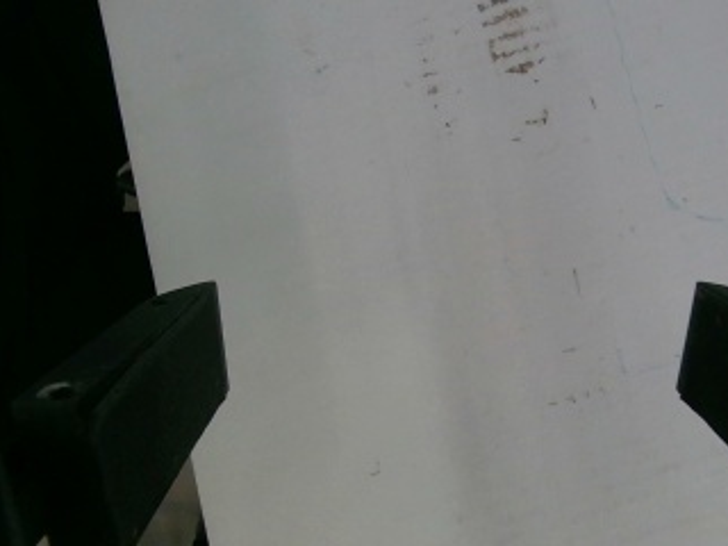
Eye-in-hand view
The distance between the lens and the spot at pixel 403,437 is twenty-eight centimetres.
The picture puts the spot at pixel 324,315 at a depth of twenty-nine centimetres.
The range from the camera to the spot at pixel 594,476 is twenty-seven centimetres.
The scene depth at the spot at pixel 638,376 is twenty-seven centimetres.
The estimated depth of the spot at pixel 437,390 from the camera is twenty-eight centimetres.
